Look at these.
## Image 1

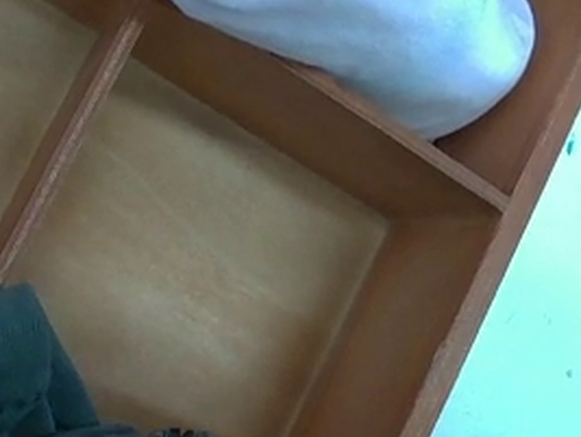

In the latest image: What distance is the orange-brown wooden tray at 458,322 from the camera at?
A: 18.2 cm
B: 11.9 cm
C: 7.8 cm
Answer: A: 18.2 cm
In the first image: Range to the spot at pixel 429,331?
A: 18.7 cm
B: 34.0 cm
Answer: A: 18.7 cm
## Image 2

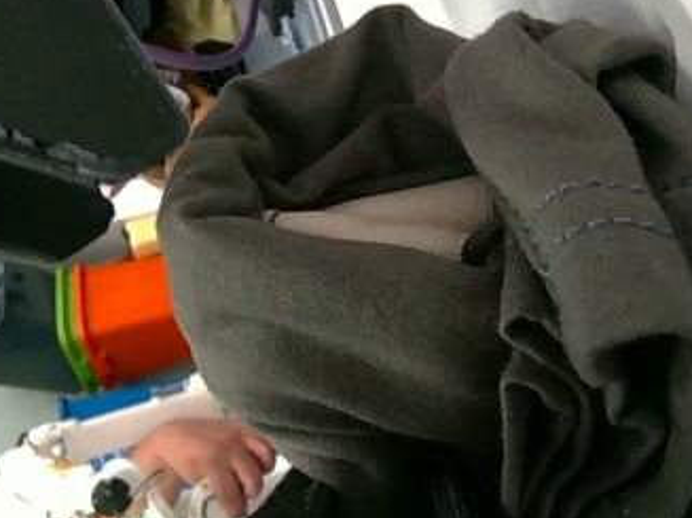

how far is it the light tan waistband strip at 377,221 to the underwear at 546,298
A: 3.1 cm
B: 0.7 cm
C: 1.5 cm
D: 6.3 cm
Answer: A: 3.1 cm
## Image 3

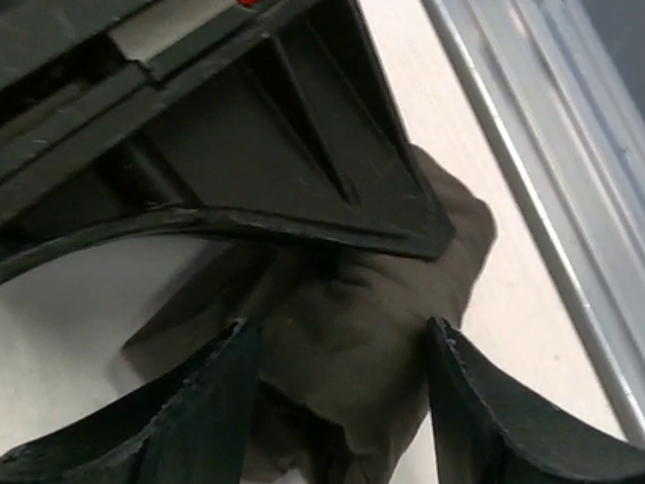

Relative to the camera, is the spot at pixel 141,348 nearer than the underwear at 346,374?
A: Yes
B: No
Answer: B: No
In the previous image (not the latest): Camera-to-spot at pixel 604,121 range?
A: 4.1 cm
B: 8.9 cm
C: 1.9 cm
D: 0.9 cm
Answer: B: 8.9 cm
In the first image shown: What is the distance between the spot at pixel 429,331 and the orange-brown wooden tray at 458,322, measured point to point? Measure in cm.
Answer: 0.8 cm
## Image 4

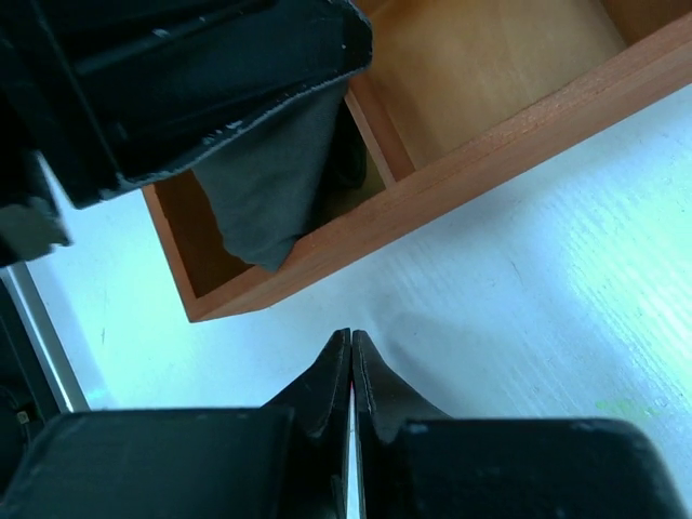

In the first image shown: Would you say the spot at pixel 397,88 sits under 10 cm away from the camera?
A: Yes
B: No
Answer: B: No
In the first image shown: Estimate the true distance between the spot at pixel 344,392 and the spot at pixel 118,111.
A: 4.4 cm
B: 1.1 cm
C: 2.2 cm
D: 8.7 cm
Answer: D: 8.7 cm
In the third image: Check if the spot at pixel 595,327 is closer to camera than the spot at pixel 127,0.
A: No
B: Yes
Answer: A: No
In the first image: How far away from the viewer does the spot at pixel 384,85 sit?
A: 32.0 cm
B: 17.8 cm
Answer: B: 17.8 cm
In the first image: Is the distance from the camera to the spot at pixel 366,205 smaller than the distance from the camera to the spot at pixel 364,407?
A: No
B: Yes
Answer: A: No
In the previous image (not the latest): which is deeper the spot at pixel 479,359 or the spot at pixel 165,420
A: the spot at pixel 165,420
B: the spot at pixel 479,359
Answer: B: the spot at pixel 479,359
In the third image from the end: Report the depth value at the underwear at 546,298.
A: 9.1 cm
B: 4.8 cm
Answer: A: 9.1 cm
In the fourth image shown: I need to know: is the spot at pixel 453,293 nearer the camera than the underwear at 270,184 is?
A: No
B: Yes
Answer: A: No
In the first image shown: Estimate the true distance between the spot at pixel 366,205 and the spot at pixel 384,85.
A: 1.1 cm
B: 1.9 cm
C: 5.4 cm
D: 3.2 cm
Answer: C: 5.4 cm
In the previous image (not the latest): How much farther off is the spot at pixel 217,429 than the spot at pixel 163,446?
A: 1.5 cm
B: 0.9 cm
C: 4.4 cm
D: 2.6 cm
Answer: D: 2.6 cm
